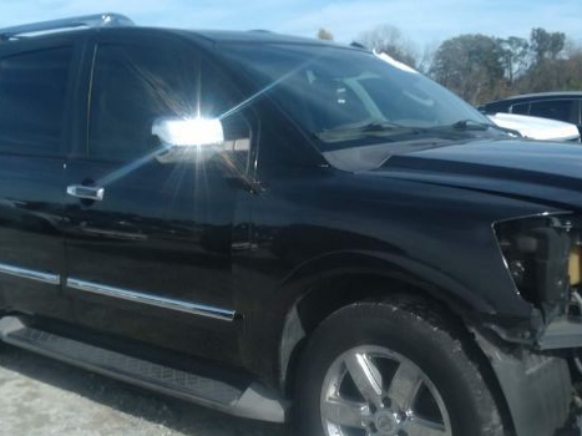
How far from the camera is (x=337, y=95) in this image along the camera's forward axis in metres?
4.15

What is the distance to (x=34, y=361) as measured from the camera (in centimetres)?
564

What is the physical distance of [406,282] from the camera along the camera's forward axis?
3.19 metres

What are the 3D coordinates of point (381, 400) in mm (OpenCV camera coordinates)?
(344, 690, 3321)

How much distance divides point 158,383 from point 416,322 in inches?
56.0

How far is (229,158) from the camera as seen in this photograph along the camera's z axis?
3764 mm

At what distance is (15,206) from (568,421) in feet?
10.0

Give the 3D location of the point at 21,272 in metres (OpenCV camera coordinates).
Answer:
(-1.46, 0.30, 4.85)

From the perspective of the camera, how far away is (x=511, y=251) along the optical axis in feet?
9.88

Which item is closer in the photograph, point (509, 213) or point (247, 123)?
point (509, 213)

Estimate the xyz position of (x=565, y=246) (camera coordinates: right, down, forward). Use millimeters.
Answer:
(916, 94, 2954)

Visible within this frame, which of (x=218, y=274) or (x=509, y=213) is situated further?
(x=218, y=274)

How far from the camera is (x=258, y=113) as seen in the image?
379 cm

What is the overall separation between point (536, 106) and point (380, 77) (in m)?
9.10

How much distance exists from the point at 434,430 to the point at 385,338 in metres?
0.38

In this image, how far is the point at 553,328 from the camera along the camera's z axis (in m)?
2.97

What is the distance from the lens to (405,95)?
15.1ft

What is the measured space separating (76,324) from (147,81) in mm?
1349

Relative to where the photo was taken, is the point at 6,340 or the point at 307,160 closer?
the point at 307,160

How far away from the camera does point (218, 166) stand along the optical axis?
3.81m

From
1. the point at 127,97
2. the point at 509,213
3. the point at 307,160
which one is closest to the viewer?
the point at 509,213

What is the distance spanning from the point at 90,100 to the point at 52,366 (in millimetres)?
1908

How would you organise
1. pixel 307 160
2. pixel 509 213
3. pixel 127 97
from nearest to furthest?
pixel 509 213 → pixel 307 160 → pixel 127 97
